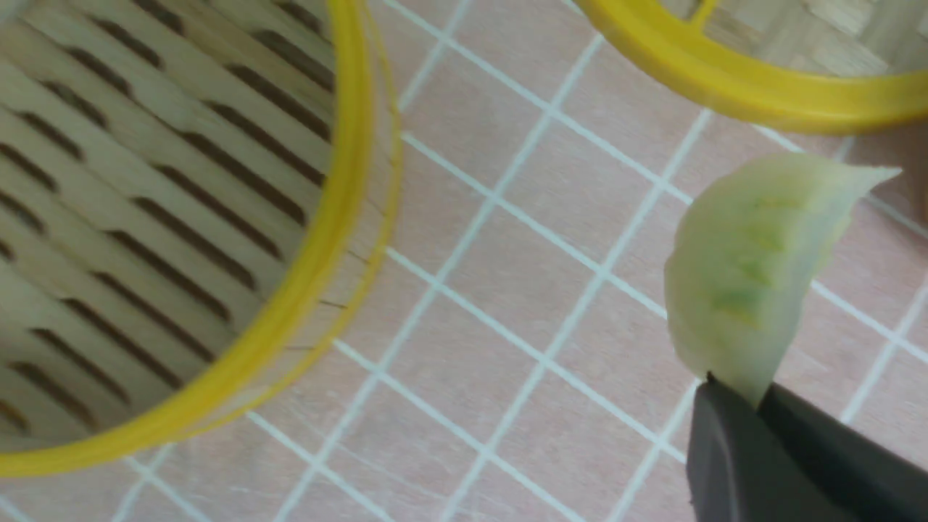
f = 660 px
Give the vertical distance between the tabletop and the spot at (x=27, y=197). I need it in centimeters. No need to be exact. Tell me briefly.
Relative to the tabletop, the height of the spot at (x=27, y=197) is 3 cm.

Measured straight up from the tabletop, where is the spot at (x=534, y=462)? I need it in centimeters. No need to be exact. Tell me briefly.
Relative to the tabletop, the height of the spot at (x=534, y=462) is 0 cm.

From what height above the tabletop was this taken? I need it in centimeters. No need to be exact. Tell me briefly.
The lens's height over the tabletop is 24 cm.

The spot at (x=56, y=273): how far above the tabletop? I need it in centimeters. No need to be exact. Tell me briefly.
Relative to the tabletop, the height of the spot at (x=56, y=273) is 4 cm.

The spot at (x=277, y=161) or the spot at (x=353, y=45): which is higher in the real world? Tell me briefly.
Of the spot at (x=277, y=161) and the spot at (x=353, y=45), the spot at (x=353, y=45) is higher.

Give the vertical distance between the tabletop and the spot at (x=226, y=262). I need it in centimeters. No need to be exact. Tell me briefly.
Relative to the tabletop, the height of the spot at (x=226, y=262) is 3 cm.

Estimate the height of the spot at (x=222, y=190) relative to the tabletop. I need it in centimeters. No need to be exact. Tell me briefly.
Relative to the tabletop, the height of the spot at (x=222, y=190) is 3 cm.

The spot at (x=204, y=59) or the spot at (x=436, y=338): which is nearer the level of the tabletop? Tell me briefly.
The one that's lower is the spot at (x=436, y=338).

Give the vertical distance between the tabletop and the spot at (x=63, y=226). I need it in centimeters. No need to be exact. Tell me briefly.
The spot at (x=63, y=226) is 3 cm above the tabletop.

